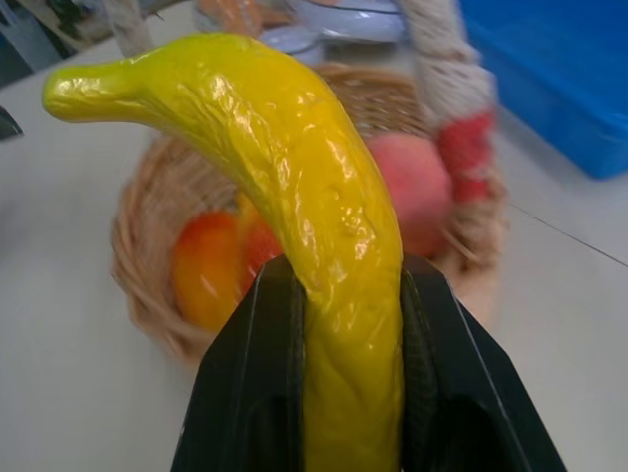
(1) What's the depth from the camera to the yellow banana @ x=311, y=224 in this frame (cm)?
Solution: 7 centimetres
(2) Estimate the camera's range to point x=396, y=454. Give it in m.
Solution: 0.07 metres
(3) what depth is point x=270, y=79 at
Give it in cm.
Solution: 9 centimetres
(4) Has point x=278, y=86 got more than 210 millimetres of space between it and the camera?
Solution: no
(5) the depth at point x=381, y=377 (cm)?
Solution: 7 centimetres
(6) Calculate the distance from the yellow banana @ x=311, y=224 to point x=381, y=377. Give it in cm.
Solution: 3 centimetres
